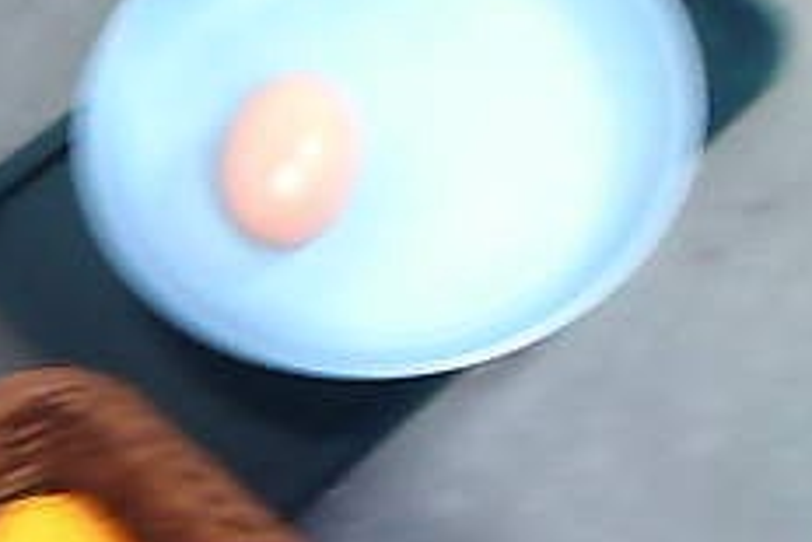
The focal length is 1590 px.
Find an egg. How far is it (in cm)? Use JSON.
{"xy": [288, 141], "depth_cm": 52.4}
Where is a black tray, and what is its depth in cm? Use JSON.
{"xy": [288, 438], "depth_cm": 49.9}
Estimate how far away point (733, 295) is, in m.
0.521
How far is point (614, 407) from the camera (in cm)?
50.4
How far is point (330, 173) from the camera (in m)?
0.527
